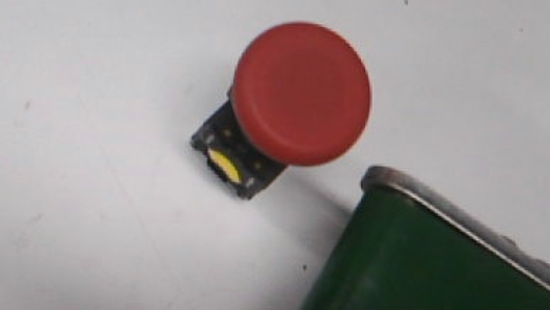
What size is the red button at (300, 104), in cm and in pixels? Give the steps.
True size ~ 3.8 cm
Endpoints: (300, 23), (300, 164)
Apparent size = 164 - 23 = 141 px
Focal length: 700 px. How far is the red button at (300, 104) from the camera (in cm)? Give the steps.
Depth = focal length * true size / apparent size = 700 * 3.8 / 141 = 18.9 cm
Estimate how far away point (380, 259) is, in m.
0.192
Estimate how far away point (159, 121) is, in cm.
25.1
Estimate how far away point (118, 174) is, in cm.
24.6
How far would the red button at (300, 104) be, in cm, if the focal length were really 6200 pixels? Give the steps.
Depth = focal length * true size / apparent size = 6200 * 3.8 / 141 = 167.1 cm
